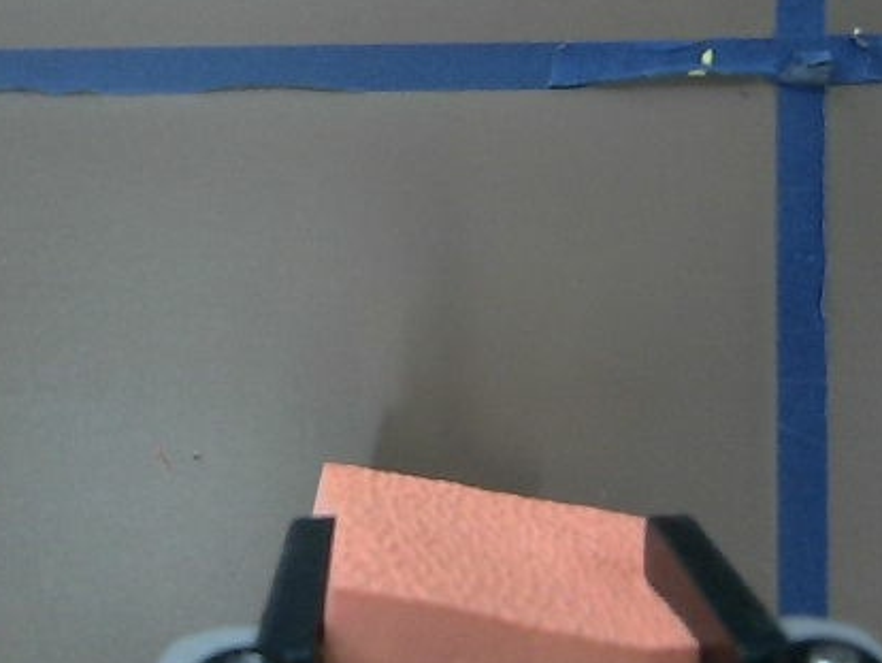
Relative to the camera, the orange block seen at (480, 606) sits at a depth of fourteen centimetres.
